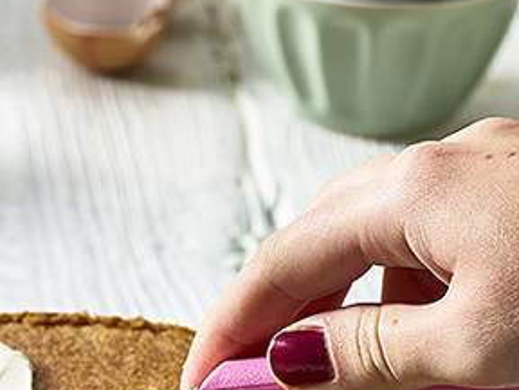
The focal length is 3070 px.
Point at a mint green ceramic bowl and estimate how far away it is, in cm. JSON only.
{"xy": [370, 49], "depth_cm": 115.0}
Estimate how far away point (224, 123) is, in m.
1.209
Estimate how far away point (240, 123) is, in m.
1.207
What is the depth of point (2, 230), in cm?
113.4
